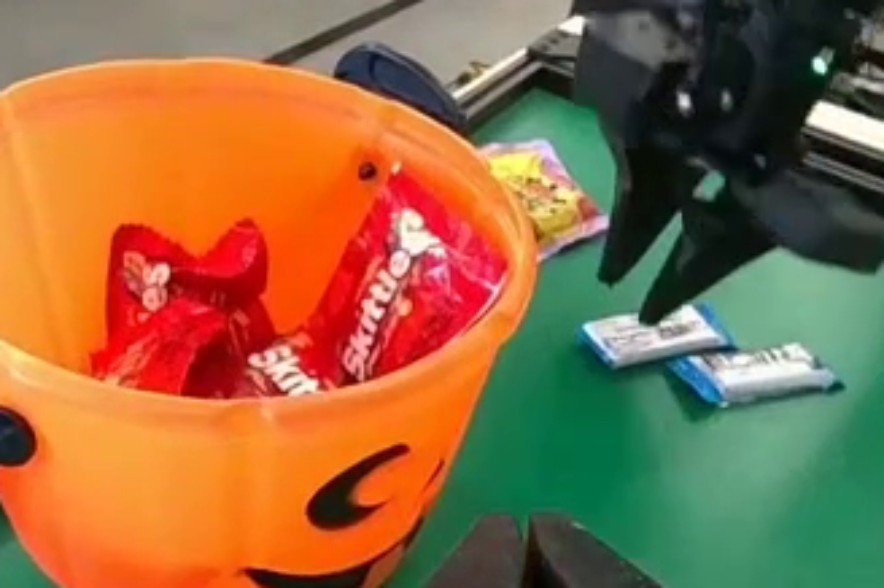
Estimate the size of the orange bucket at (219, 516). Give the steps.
Actual size ≈ 19.3 cm
Edges: (114, 62), (376, 585)
Apparent size = √((376 − 114)² + (585 − 62)²) = 585 px
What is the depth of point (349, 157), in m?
0.32
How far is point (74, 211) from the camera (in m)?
0.30
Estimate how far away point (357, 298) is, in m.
0.31
